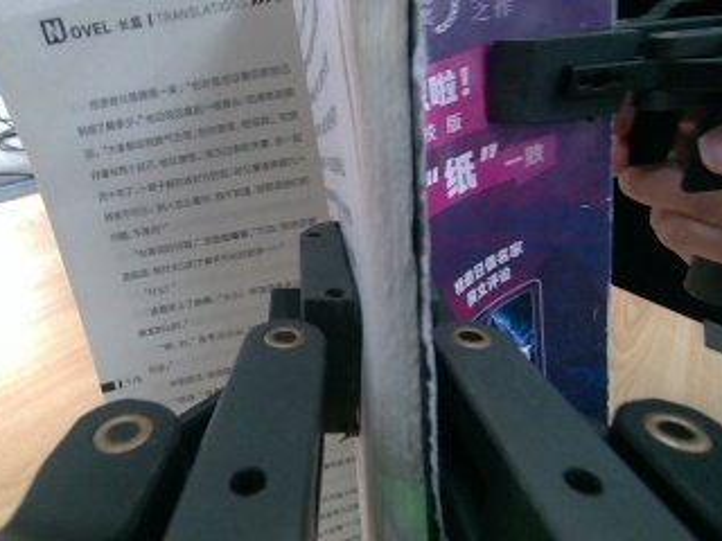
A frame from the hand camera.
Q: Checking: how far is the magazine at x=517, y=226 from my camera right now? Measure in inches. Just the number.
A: 7
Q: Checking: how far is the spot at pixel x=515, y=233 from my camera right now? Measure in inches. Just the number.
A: 7
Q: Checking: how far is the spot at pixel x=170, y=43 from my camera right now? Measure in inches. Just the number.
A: 5
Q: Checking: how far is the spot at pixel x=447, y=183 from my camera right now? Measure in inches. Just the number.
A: 6
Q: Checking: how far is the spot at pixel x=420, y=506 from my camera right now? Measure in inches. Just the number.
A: 3
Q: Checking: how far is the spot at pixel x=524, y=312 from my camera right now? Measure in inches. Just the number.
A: 7
